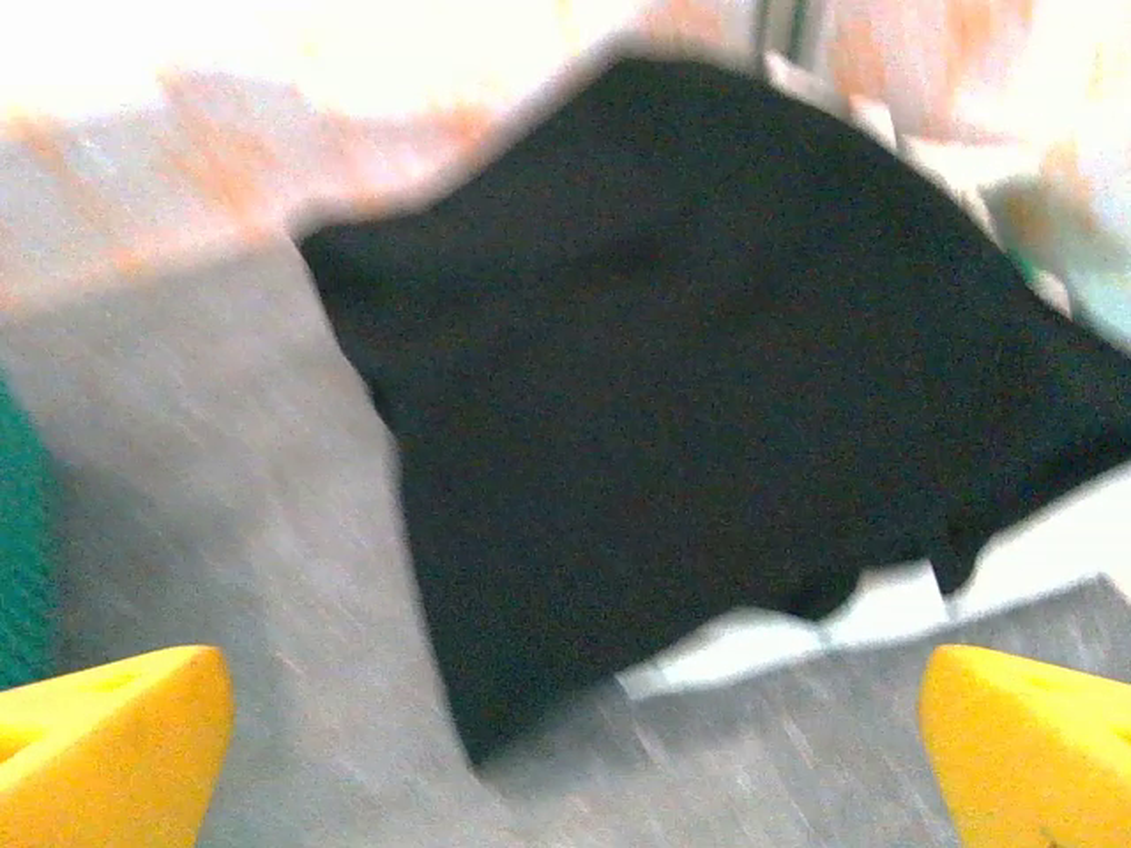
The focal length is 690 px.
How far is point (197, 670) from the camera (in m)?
0.086
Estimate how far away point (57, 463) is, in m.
0.306
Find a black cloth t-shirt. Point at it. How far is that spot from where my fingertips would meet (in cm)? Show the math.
Where the fingertips would meet: at (575, 677), depth ≈ 9.3 cm
Black cloth t-shirt: at (707, 354), depth ≈ 21.7 cm
Forward = object depth − fingertip depth = 21.7 − 9.3 = 12.4 cm
Right of the fingertips ≈ 4.2 cm
Down from the fingertips ≈ -5.5 cm
Straight-line distance = √(forward² + right² + down²) = √(12.4² + 4.2² + (-5.5)²) = 14.2 cm
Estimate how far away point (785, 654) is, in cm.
22.4
